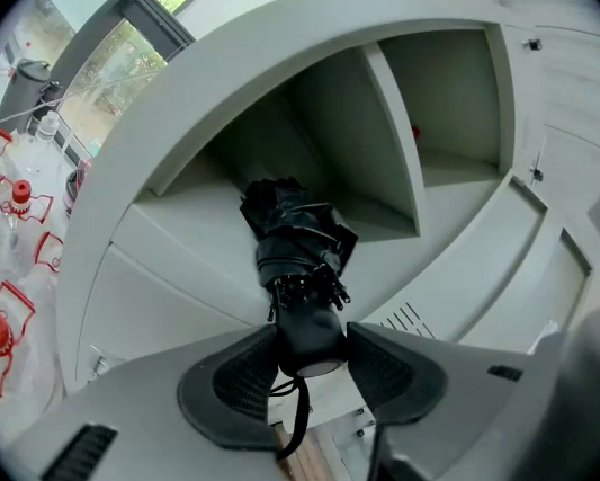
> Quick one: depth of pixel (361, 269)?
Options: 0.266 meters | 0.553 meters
0.266 meters
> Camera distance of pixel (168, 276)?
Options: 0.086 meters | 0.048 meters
0.086 meters
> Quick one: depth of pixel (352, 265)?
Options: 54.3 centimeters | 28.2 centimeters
28.2 centimeters
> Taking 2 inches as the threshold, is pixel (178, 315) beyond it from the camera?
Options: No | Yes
Yes
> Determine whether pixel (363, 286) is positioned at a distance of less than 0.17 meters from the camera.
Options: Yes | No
No
